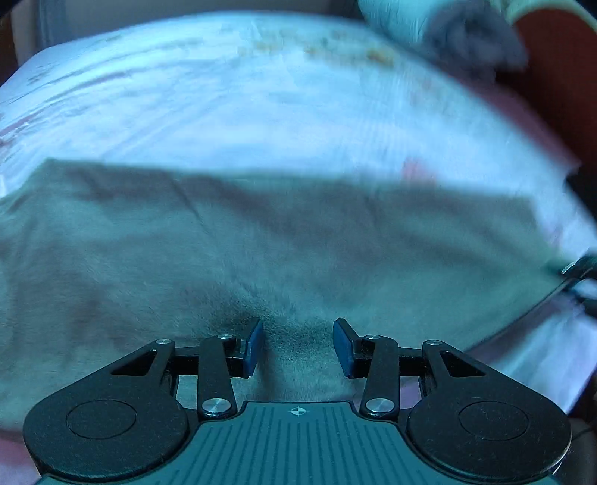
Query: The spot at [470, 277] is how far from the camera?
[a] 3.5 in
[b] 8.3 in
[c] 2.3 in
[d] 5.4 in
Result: b
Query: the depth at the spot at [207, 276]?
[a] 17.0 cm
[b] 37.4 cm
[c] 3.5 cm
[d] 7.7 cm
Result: a
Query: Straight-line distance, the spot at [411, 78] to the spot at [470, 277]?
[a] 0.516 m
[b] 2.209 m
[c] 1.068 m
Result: a
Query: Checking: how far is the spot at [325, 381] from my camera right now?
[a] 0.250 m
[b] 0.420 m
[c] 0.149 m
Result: c
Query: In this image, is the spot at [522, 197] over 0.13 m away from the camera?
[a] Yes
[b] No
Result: a
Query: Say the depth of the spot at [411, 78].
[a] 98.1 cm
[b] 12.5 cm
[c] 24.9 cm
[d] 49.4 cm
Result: d
